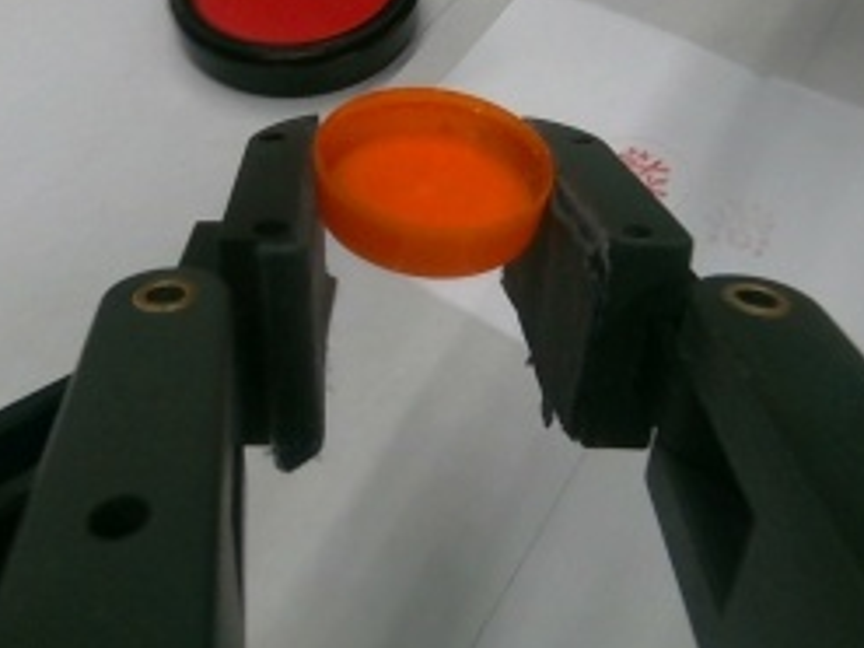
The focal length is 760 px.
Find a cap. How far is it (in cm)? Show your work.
Position in the image: (435, 180)
Endpoints: (320, 183), (554, 183)
Size in pixels = 554 - 320 = 234 px
True size ~ 2.3 cm
Distance from the camera = focal length * true size / size in pixels = 760 * 2.3 / 234 = 7.5 cm
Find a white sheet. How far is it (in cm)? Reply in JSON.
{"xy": [830, 239], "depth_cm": 17.1}
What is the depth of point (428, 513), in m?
0.14
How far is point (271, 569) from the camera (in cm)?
13.5
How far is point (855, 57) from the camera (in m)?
0.20
